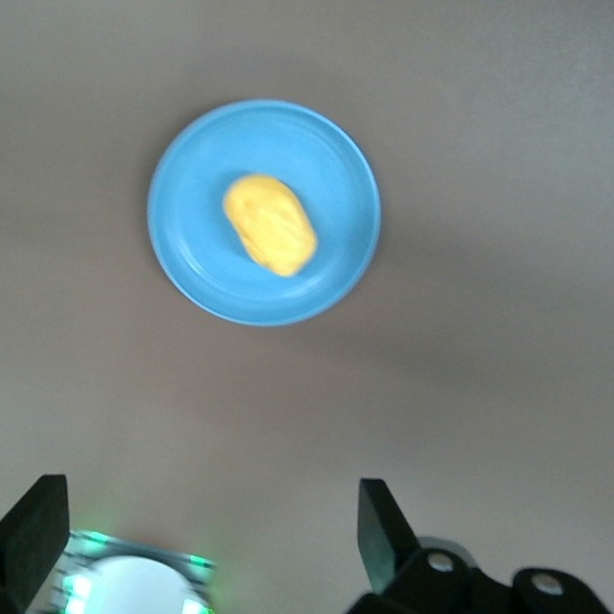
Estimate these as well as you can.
<question>Please report the distance between the fingertips and the plate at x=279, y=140.</question>
<answer>Approx. 32.3 cm.</answer>
